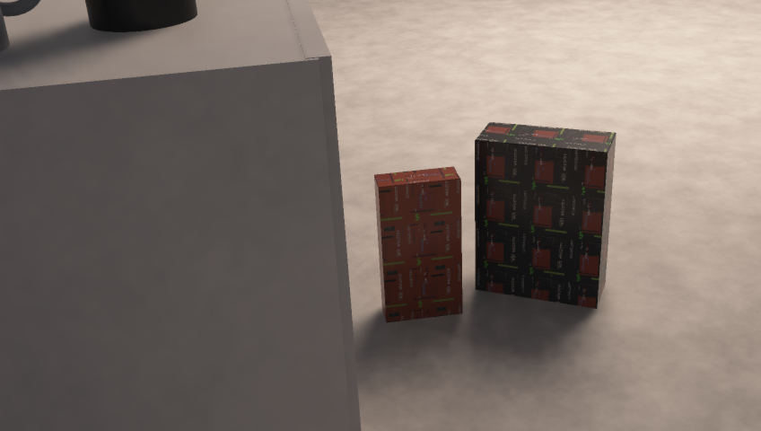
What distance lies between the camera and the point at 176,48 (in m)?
0.578

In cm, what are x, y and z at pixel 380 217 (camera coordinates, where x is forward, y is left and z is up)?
(100.4, 0.1, -0.3)

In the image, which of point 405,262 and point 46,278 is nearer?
point 46,278

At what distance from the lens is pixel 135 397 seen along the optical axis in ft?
2.029

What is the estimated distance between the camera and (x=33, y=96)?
1.692ft

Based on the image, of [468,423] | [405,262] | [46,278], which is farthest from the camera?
[405,262]

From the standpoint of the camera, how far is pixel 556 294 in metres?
1.084

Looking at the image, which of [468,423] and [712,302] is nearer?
[468,423]

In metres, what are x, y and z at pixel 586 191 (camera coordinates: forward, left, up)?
(1.009, -0.242, 0.028)

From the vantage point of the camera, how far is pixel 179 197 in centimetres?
55.9

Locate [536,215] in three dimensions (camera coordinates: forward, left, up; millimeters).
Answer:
(1048, -190, -1)

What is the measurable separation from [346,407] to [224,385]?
9.4 cm

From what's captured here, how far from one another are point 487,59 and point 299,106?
1589 mm

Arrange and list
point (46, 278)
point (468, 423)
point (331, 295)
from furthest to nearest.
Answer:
point (468, 423), point (331, 295), point (46, 278)

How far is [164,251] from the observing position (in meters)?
0.573

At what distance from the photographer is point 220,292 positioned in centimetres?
59.3

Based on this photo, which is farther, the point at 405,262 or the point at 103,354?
the point at 405,262

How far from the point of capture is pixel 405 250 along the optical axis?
1.027 meters

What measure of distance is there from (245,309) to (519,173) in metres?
0.516

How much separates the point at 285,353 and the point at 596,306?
0.560 m

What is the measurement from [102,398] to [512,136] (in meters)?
0.598

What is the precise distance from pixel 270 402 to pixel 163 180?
19.3cm

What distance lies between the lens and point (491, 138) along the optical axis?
1036mm
